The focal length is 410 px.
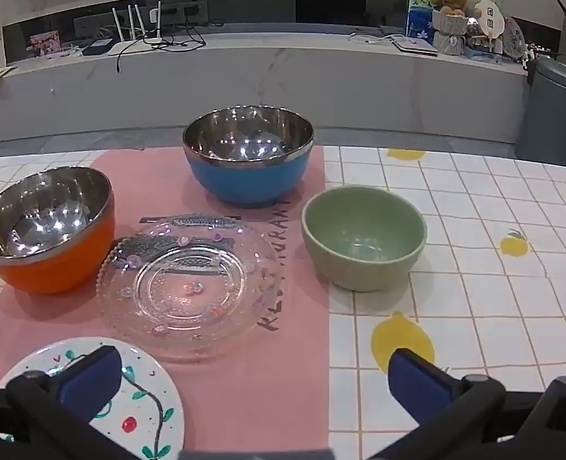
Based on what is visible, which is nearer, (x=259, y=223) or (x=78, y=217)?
(x=78, y=217)

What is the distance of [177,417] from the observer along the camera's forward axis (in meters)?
0.229

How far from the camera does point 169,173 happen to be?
1.568 feet

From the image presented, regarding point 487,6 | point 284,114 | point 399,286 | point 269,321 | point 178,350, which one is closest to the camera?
point 178,350

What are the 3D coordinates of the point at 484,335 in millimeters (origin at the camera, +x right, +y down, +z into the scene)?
(161, 81, 294)

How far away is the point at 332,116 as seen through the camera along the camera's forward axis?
58.12 inches

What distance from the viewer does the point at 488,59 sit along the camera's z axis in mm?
1360

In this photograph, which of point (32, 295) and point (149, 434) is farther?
point (32, 295)

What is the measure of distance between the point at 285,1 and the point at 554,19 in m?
1.185

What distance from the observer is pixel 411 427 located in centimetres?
23.9

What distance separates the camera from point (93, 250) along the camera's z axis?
30.0cm

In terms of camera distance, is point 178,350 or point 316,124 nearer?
point 178,350

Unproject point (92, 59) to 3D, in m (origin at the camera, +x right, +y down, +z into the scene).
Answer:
(-0.697, -0.646, 1.337)

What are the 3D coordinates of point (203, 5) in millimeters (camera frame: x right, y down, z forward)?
(-300, -890, 1452)

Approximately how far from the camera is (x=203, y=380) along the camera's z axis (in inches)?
10.42

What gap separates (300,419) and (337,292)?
0.116 metres

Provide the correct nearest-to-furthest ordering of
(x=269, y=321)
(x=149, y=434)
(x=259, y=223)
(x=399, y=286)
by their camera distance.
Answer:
(x=149, y=434), (x=269, y=321), (x=399, y=286), (x=259, y=223)

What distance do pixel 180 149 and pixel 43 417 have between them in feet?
1.623

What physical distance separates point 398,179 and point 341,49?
40.66 inches

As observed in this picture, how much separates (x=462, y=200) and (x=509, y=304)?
0.501ft

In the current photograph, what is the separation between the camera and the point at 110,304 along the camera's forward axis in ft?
1.020

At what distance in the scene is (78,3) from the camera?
1.410m

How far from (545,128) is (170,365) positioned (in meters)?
1.484
